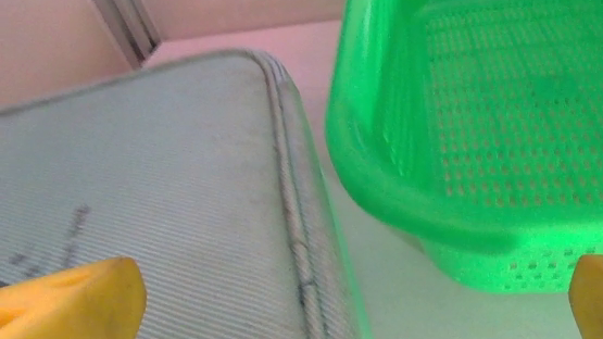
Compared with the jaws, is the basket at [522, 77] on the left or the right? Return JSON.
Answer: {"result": "right"}
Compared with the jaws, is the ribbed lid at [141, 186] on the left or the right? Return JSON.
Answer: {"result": "left"}
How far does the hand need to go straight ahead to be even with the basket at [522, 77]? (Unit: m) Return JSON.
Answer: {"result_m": 0.232}
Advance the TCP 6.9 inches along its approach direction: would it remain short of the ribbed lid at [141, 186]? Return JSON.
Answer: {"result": false}
